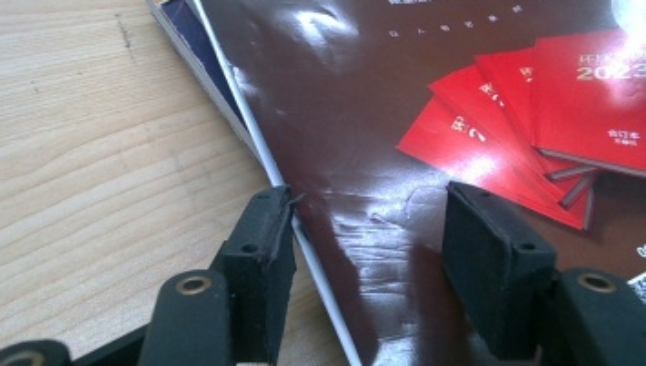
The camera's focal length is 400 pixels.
which one is more distant the magazine located at 452,93 or pixel 8,137
Answer:
That would be pixel 8,137.
Does pixel 343,268 appear closer to the camera than pixel 168,161 in this picture?
Answer:
yes
How distant is the magazine located at 452,93 from pixel 168,161?
Answer:
Looks like 11.2 cm.
Estimate the distance between the camera and pixel 142,233.
Answer:
Estimated at 14.1 cm.
What is the depth value of pixel 90,281?
Answer:
Roughly 13.0 cm.
For the log: distance between pixel 508,133 and pixel 90,281?
Answer:
14.3 cm
Depth to pixel 366,155, please.
Answer:
The camera is 11.6 cm from pixel 366,155.
